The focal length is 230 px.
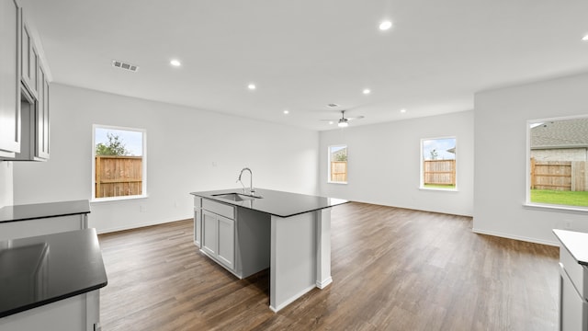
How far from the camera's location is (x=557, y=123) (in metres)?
3.69

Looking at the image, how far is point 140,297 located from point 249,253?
1120mm

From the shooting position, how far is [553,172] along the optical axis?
12.6 ft

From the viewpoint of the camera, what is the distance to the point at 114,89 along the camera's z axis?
410 centimetres

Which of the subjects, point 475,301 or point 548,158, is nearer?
point 475,301

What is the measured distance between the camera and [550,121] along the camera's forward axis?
146 inches

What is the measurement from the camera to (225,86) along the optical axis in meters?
3.95

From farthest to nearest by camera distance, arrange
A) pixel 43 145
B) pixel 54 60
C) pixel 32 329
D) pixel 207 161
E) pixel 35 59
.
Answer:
pixel 207 161 → pixel 54 60 → pixel 43 145 → pixel 35 59 → pixel 32 329

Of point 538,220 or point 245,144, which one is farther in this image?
point 245,144

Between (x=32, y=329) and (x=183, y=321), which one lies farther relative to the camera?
(x=183, y=321)

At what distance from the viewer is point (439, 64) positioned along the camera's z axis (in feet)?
10.2

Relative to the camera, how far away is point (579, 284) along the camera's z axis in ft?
3.69

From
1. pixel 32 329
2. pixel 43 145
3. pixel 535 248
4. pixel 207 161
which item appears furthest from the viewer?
pixel 207 161

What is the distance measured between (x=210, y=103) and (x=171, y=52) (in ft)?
7.43

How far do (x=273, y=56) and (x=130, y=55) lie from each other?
1.77 metres

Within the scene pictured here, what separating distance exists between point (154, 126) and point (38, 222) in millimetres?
3104

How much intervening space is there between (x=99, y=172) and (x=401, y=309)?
17.4ft

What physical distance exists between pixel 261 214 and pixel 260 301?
0.94 meters

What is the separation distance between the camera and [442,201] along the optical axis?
608 cm

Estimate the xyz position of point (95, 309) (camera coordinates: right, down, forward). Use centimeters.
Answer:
(-79, 57, 91)

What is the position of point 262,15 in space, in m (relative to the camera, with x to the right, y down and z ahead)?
(-0.29, -1.37, 2.09)

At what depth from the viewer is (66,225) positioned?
7.45 ft

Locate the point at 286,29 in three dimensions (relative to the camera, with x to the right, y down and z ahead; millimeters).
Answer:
(-79, -1372, 2314)
